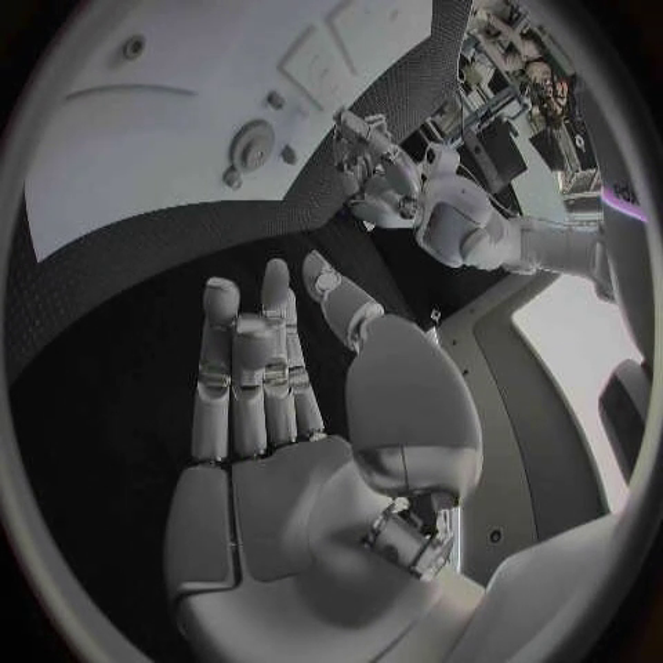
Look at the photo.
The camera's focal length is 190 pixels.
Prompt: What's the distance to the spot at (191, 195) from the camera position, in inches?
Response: 6.5 inches

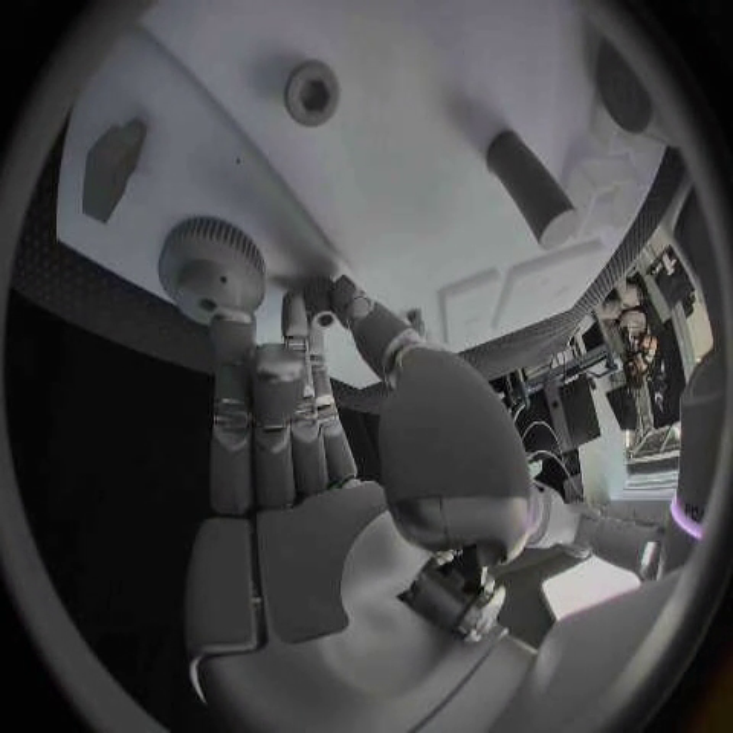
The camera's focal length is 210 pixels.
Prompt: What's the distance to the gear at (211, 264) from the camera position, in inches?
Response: 2.9 inches

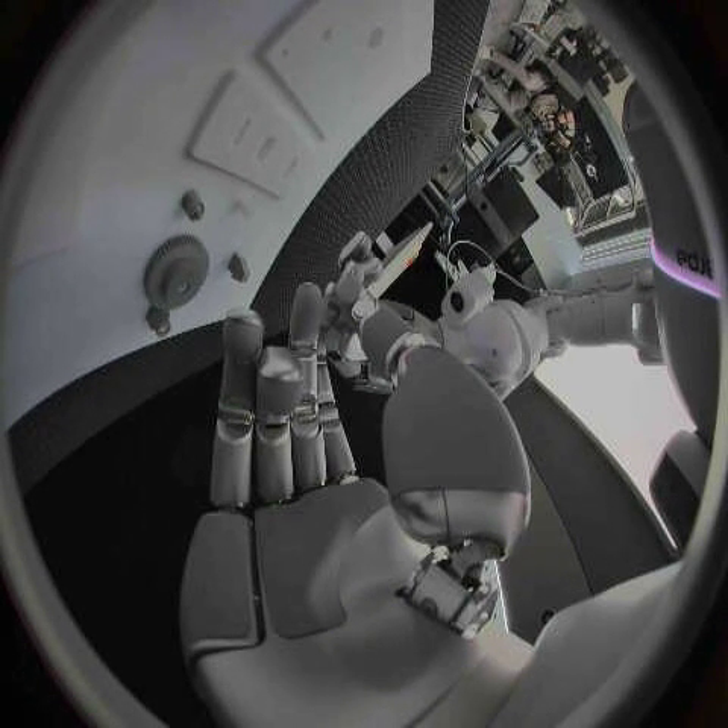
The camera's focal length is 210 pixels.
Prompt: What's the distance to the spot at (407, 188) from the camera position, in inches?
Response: 17.2 inches

